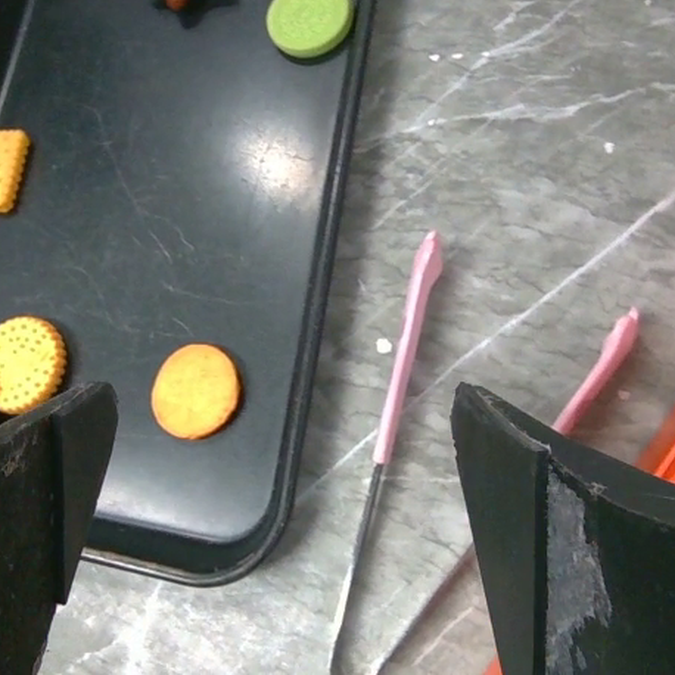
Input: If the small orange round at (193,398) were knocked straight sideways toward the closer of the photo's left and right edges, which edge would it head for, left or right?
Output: left
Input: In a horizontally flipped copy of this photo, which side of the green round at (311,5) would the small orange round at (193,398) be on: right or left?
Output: right
